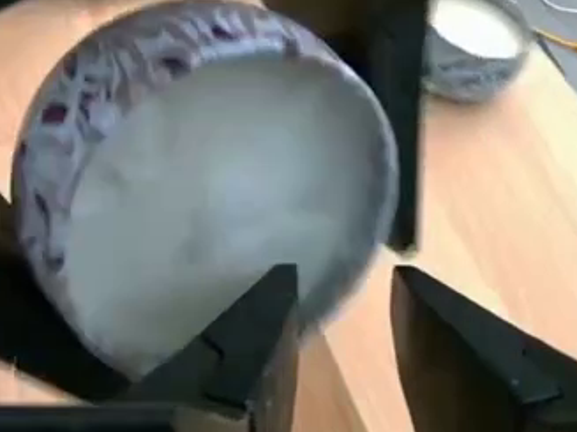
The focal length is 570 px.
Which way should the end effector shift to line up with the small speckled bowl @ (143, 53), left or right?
left
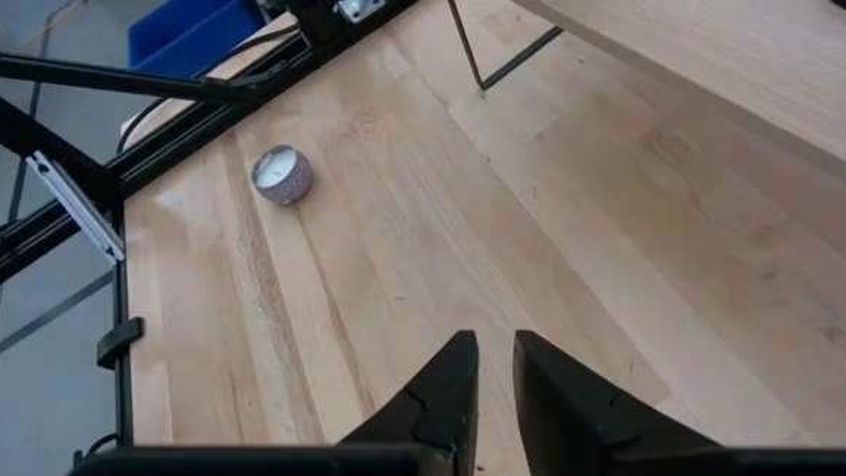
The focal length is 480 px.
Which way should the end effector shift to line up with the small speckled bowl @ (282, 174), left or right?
left
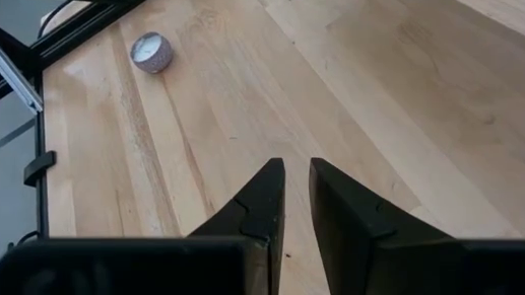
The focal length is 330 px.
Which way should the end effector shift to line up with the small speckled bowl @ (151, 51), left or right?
left
